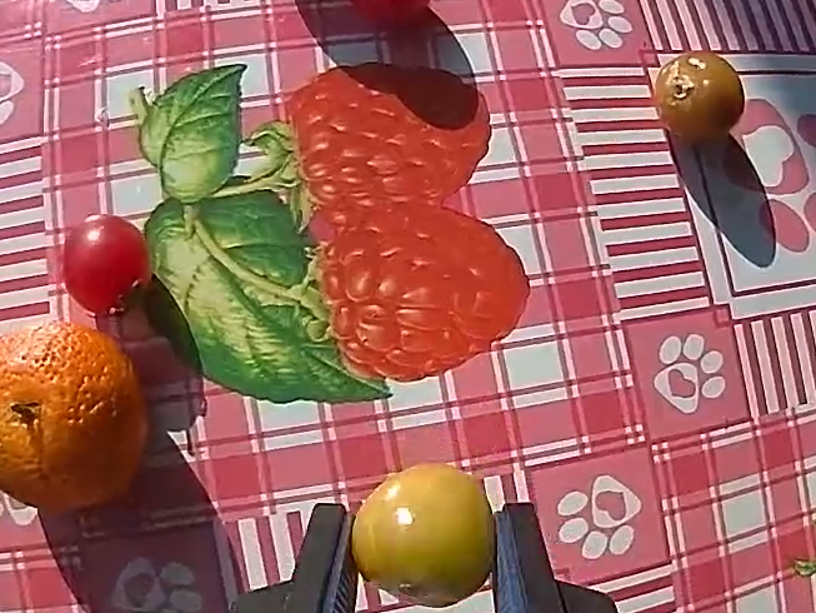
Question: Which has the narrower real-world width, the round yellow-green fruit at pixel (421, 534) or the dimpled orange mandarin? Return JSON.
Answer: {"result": "round yellow-green fruit"}

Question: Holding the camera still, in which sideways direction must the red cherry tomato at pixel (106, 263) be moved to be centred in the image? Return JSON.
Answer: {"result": "right"}

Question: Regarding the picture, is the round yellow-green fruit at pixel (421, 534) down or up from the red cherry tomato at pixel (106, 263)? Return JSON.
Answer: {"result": "down"}

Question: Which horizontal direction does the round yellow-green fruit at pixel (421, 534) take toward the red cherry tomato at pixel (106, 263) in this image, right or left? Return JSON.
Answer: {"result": "left"}

